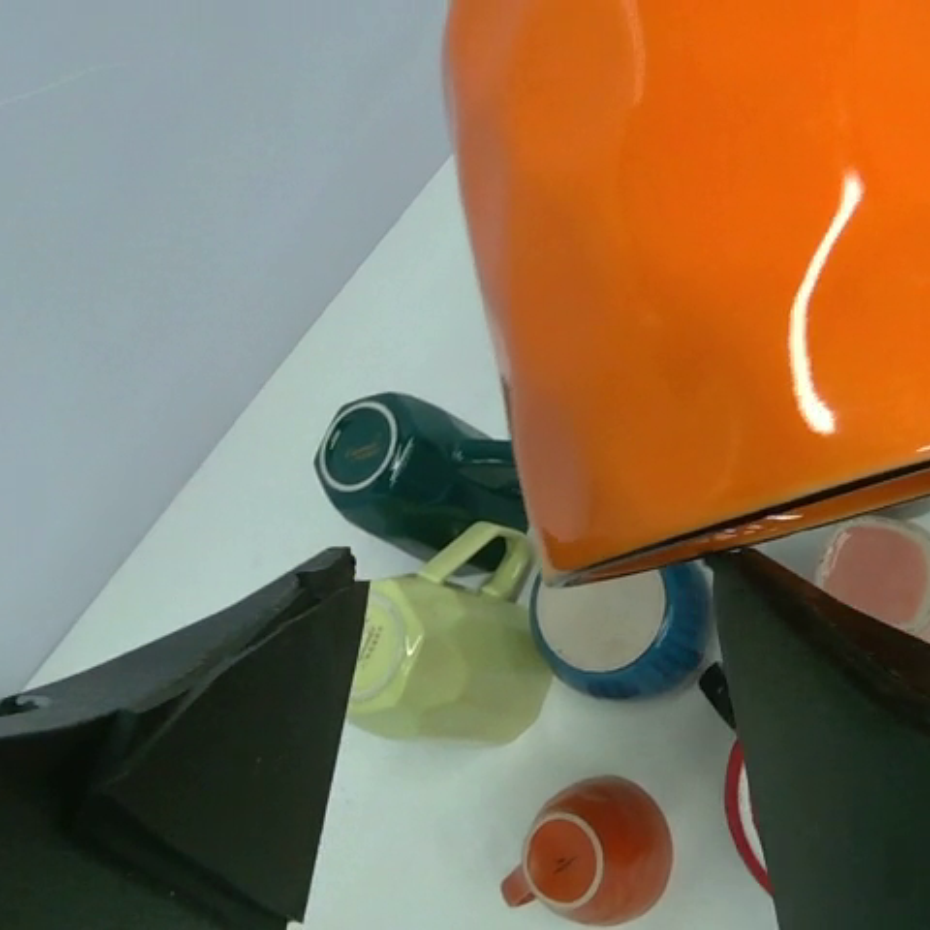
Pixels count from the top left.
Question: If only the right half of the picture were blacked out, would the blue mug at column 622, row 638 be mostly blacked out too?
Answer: Yes.

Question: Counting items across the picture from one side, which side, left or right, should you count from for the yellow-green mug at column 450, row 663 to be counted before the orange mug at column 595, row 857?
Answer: Left.

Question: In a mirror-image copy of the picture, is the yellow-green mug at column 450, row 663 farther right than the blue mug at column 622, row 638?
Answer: Yes.

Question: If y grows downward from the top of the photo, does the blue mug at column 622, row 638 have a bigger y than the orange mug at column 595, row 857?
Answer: No.

